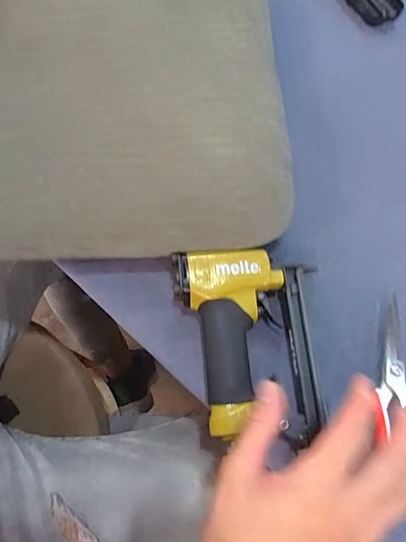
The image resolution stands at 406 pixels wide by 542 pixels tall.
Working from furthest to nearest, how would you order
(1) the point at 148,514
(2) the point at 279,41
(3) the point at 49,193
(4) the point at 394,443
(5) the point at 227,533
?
1. (2) the point at 279,41
2. (1) the point at 148,514
3. (3) the point at 49,193
4. (4) the point at 394,443
5. (5) the point at 227,533

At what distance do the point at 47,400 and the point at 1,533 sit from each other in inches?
6.95

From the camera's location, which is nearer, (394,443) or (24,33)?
(394,443)

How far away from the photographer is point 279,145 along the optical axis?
1.341 feet

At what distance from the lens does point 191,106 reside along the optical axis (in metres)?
0.396

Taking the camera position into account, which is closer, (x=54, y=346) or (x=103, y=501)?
(x=103, y=501)

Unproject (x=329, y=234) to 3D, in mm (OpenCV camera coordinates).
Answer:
(138, -41, 447)

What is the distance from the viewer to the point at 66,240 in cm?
36.8

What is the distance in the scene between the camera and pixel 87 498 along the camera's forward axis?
41.0cm

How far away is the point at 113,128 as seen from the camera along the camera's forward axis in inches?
15.00

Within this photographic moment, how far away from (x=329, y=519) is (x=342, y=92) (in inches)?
18.38

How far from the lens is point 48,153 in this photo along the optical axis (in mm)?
371

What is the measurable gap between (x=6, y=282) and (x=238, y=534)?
0.434m

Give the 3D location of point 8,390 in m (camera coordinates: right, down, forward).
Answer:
(-0.265, 0.161, 0.543)

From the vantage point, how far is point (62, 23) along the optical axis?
43.9 cm

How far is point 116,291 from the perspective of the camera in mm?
411

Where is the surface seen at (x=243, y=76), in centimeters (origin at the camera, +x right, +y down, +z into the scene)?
(4.1, -20.5, 42.3)

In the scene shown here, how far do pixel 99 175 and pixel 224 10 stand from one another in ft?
0.847

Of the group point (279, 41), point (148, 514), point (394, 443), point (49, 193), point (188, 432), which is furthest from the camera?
point (279, 41)

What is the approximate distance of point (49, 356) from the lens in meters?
0.566

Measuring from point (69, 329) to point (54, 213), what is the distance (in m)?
0.460

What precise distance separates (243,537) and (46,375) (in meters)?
0.396

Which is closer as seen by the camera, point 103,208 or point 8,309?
point 103,208
